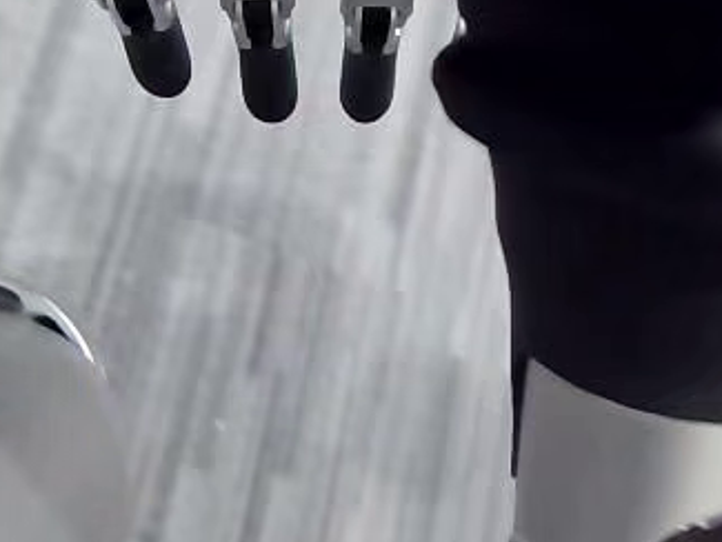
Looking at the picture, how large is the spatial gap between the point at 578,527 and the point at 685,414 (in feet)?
0.142

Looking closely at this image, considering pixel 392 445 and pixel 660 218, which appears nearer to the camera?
pixel 660 218

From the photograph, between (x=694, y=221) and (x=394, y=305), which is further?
(x=394, y=305)

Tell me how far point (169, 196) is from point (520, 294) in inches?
23.14

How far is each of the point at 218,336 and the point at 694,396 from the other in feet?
2.016

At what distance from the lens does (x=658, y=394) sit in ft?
0.322

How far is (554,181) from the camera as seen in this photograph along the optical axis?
0.075 metres

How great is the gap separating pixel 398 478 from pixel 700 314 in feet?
2.566

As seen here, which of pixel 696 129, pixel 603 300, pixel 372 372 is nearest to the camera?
pixel 696 129

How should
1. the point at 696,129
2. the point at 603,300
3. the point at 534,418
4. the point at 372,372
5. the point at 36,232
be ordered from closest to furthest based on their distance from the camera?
the point at 696,129
the point at 603,300
the point at 534,418
the point at 36,232
the point at 372,372

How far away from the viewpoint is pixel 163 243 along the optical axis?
0.644 m

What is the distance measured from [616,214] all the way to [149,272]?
60.5 cm

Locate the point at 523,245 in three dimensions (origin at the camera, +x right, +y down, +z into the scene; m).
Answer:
(0.022, -0.004, 0.091)

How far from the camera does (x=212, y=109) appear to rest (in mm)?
666

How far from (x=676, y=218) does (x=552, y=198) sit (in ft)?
0.045

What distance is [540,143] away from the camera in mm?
71

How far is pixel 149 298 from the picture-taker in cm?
63.6

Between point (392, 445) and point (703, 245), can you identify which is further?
point (392, 445)

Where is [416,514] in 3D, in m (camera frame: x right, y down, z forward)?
(0.069, 0.292, 0.846)

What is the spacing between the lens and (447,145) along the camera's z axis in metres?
0.846

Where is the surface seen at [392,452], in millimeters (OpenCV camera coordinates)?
(38, 212, 821)

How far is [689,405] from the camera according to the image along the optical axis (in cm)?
9.7

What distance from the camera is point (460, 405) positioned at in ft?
2.874
